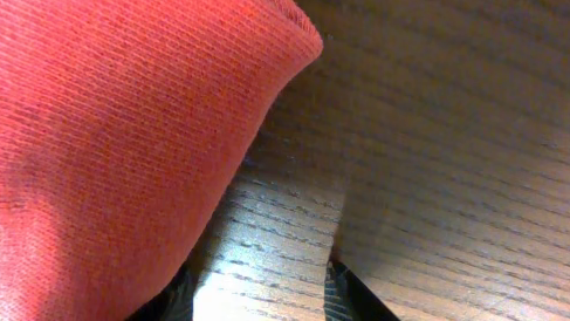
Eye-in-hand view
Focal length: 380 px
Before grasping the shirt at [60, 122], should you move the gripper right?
No.
